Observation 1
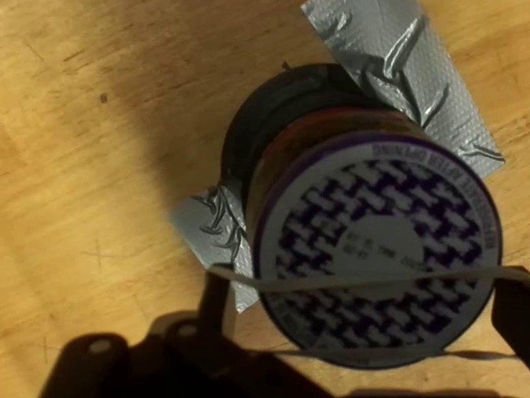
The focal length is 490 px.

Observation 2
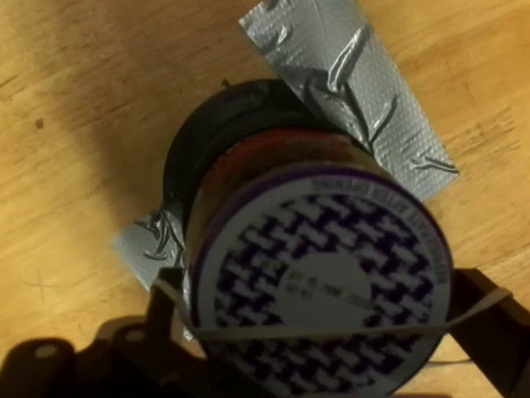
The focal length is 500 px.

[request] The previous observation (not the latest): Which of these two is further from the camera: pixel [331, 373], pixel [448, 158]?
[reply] pixel [331, 373]
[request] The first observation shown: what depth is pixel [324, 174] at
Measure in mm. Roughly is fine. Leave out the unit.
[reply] 124
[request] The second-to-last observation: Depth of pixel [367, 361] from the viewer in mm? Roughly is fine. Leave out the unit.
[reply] 137
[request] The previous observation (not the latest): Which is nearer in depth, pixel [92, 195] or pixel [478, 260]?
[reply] pixel [478, 260]
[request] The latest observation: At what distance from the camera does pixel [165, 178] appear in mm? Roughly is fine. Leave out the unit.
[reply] 249
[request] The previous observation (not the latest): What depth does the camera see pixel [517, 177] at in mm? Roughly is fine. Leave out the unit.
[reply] 261
